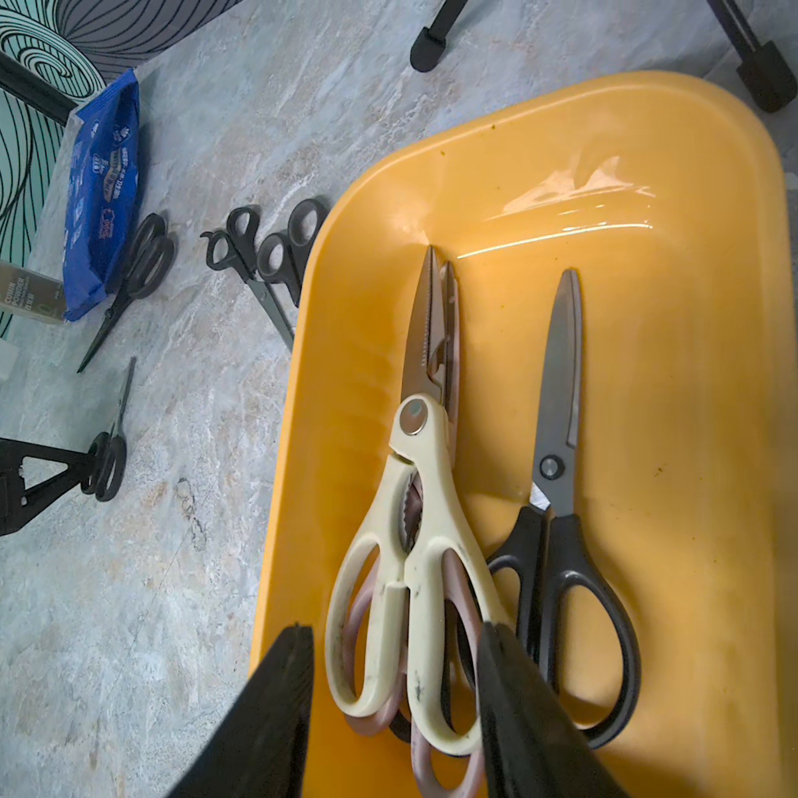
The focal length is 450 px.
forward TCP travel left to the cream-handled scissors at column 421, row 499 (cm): 9
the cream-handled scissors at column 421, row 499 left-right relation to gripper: right
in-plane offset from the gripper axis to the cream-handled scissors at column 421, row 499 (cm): 1 right, 3 down
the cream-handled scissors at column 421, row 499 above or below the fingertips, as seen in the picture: above
